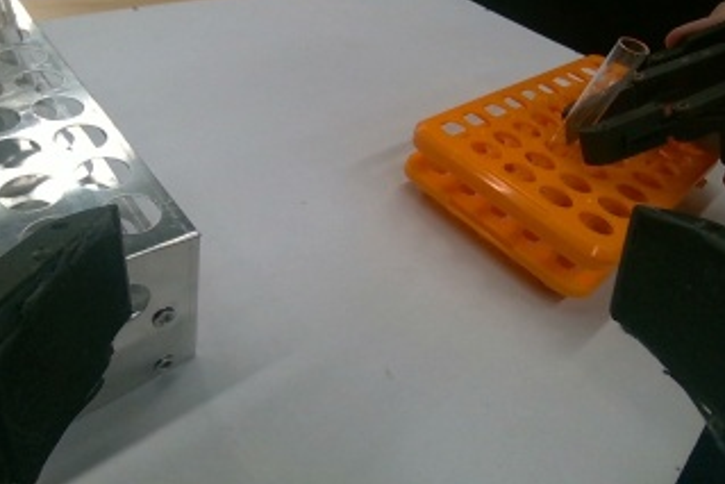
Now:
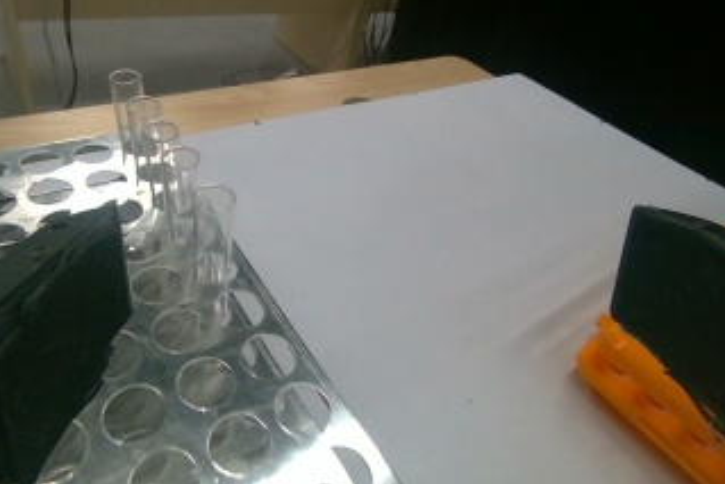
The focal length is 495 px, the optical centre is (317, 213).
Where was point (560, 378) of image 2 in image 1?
[394, 187]
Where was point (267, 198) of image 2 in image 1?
[134, 65]
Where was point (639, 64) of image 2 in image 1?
out of view
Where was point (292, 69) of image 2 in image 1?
hidden
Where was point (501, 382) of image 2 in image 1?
[336, 191]
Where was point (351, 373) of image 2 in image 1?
[192, 186]
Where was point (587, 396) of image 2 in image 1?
[416, 199]
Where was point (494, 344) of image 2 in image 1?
[337, 165]
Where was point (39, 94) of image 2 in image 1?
out of view
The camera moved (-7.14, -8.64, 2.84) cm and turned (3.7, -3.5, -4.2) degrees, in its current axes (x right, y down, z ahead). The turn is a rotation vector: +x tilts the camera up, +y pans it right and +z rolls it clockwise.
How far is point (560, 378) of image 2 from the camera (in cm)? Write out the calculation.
Match in image 1: (394, 187)
Lens distortion: small
Corrected for the turn = (394, 187) rotated by (-3.7, 3.5, 4.2) degrees = (426, 226)
Disparity in y = 226 − 378 = -152 px
Pixels from centre = 226 − 213 = 13 px
Depth = (focal length × move down − pixels from centre × move ahead) / disparity = (495 × (-8.64) − 13 × 2.84) / (-152) = (-4276.8 − 36.92) / (-152) = -4313.72 / (-152) = 28.4 cm
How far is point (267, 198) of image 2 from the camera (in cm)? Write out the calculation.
Match in image 1: (134, 65)
Lens distortion: small
Corrected for the turn = (134, 65) rotated by (-3.7, 3.5, 4.2) degrees = (180, 90)
Disparity in y = 90 − 198 = -108 px
Pixels from centre = 90 − 213 = -123 px
Depth = (focal length × move down − pixels from centre × move ahead) / disparity = (495 × (-8.64) − (-123) × 2.84) / (-108) = (-4276.8 − (-349.32)) / (-108) = -3927.48 / (-108) = 36.4 cm
